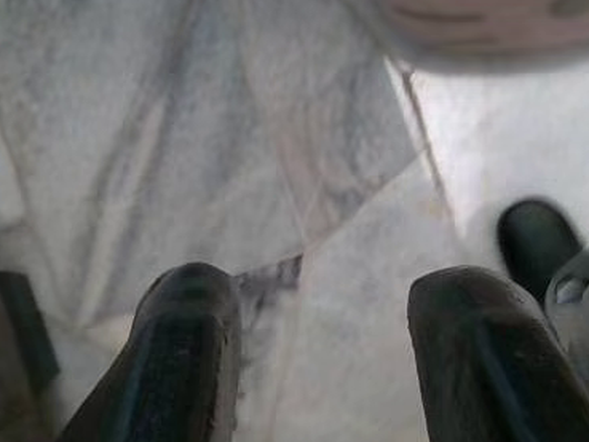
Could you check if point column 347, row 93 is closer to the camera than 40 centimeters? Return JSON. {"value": false}
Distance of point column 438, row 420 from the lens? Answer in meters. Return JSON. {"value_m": 0.087}
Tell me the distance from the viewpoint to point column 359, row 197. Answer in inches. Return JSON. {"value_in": 25.5}
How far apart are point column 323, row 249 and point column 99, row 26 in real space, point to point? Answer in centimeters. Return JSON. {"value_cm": 33.6}
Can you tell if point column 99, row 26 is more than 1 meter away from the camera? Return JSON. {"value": false}
